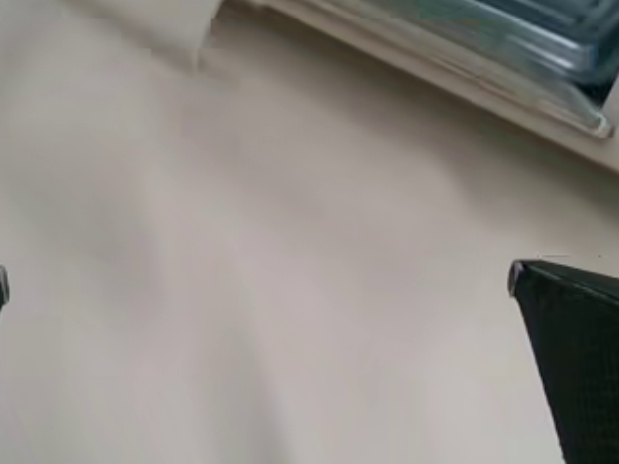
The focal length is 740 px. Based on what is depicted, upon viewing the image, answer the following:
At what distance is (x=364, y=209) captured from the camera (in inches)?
9.67

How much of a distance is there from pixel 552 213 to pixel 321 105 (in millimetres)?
92

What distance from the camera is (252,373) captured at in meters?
0.200

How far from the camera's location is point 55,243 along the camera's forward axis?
22.7cm

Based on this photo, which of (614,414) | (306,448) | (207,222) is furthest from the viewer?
(207,222)

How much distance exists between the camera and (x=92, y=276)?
0.718ft

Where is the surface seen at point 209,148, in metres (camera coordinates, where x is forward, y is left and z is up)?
(0.263, 0.036, 0.030)

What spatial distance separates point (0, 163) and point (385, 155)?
13.6 centimetres

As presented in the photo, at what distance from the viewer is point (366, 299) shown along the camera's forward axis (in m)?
0.220

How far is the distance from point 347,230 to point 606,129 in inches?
3.27

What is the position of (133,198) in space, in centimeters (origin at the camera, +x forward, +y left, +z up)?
(24.3, 5.9, 1.1)

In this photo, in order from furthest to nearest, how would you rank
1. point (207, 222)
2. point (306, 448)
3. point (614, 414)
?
point (207, 222)
point (306, 448)
point (614, 414)

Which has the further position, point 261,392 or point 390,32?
point 390,32

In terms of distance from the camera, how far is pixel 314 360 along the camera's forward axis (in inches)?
8.03

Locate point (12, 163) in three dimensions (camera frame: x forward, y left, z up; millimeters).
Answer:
(251, 105, 25)

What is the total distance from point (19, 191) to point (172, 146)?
56mm

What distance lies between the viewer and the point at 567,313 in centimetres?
9.3

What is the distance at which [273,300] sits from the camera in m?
0.217

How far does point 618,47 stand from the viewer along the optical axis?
253mm

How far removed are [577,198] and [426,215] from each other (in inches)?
2.03

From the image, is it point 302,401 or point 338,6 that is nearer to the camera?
point 302,401

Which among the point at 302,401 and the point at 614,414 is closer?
the point at 614,414

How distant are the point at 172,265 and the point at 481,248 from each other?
0.316 feet
